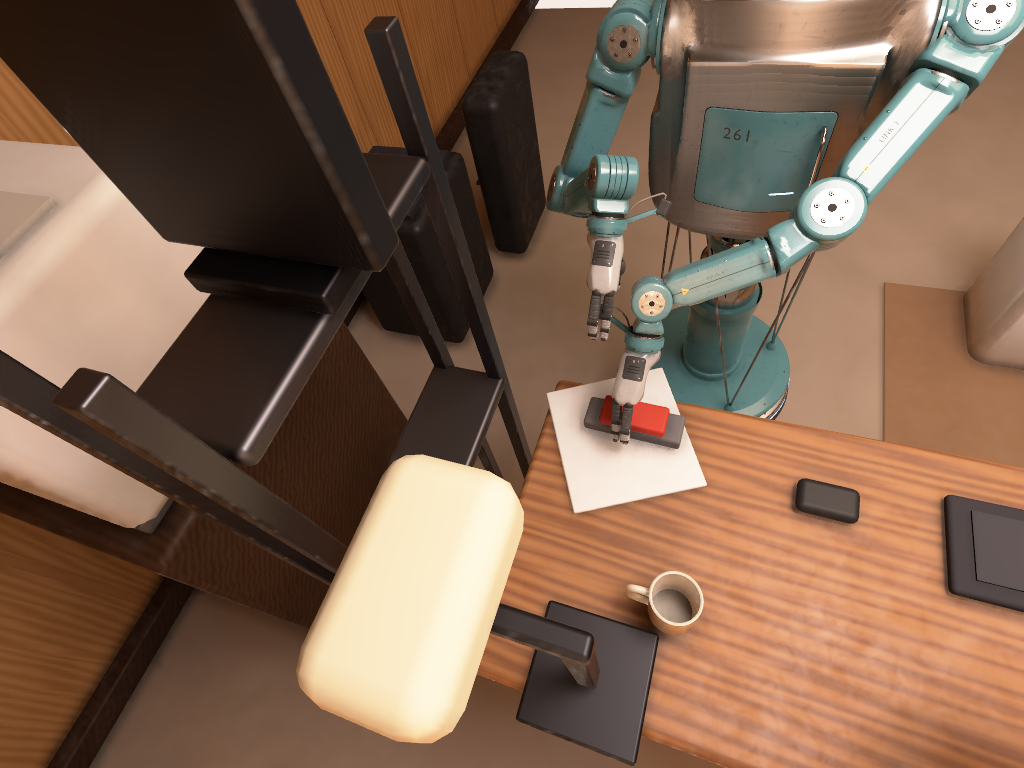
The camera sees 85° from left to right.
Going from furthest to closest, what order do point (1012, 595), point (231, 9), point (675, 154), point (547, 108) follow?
point (547, 108) → point (675, 154) → point (1012, 595) → point (231, 9)

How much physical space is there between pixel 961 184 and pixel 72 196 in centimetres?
286.9

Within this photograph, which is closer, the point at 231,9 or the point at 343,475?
the point at 231,9

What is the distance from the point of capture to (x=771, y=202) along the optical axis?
1.01 m

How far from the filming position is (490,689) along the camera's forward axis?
5.017ft

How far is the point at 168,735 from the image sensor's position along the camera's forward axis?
1598 millimetres

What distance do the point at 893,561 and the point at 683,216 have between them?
70.5 cm

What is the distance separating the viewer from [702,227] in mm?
1106

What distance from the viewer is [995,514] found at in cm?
86.7

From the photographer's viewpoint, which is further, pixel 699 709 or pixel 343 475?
pixel 343 475

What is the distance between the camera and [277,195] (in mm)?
479

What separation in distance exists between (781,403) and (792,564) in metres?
0.83

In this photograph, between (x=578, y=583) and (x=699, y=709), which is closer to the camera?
(x=699, y=709)

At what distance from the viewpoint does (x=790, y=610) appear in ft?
2.82

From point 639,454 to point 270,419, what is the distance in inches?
27.44

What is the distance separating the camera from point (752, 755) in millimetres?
771

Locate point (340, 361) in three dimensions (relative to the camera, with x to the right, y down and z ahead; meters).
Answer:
(-0.420, -0.055, 1.364)

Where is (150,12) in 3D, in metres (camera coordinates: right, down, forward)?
(-0.235, -0.242, 0.363)

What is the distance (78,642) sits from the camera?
1.55m

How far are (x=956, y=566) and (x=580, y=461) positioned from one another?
59.1cm

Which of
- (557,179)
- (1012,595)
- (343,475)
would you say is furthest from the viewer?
(343,475)

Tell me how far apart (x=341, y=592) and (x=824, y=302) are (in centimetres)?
204.8

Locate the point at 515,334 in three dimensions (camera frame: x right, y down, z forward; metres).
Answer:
(0.014, -0.194, 2.183)
